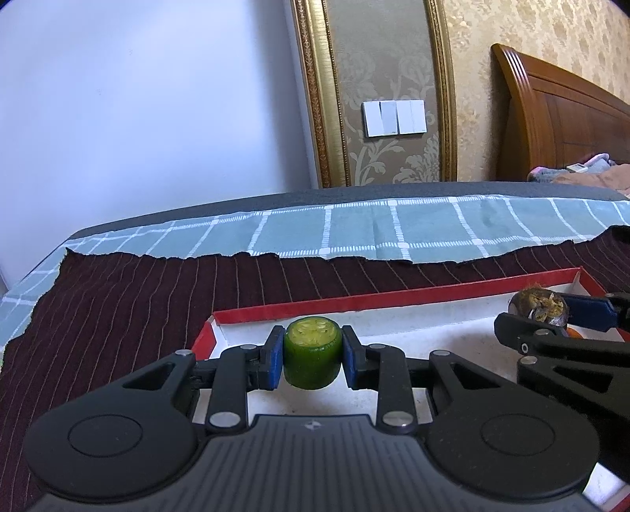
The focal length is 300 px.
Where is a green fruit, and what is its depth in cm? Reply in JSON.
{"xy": [311, 354], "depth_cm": 13.0}
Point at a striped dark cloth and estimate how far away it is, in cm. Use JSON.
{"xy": [112, 313], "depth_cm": 27.3}
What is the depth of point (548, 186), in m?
0.406
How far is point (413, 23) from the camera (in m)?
0.539
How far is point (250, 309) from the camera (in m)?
0.202
